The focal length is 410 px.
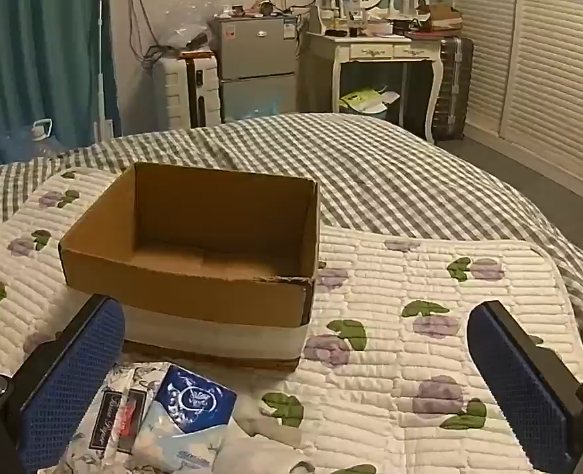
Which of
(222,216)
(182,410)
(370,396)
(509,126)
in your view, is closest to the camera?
(182,410)

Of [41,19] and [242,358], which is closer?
[242,358]

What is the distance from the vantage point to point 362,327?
40.6 centimetres

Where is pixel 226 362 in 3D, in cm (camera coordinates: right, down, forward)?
(-5.8, 11.5, 36.0)

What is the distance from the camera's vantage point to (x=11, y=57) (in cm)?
170.7

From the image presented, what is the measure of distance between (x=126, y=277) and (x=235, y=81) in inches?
70.09

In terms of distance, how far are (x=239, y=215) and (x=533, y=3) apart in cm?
235.9

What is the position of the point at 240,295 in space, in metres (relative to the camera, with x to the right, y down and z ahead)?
(-0.039, 0.045, 0.312)

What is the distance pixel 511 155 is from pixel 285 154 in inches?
84.92

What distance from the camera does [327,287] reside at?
470 mm

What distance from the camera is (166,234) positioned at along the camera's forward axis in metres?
0.497

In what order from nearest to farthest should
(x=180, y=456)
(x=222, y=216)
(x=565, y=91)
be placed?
(x=180, y=456), (x=222, y=216), (x=565, y=91)

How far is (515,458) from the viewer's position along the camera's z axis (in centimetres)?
26.7

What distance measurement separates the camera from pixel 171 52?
179.1 cm

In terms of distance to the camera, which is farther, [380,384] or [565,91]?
[565,91]

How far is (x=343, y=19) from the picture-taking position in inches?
81.70

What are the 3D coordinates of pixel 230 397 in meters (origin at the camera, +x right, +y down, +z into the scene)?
(-0.043, 0.116, 0.278)

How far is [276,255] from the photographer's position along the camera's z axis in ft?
1.655

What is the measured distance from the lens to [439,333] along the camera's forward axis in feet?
1.270

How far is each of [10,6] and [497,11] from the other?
9.502 feet

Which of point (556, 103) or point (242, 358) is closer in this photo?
point (242, 358)

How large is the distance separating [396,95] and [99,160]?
2153 millimetres
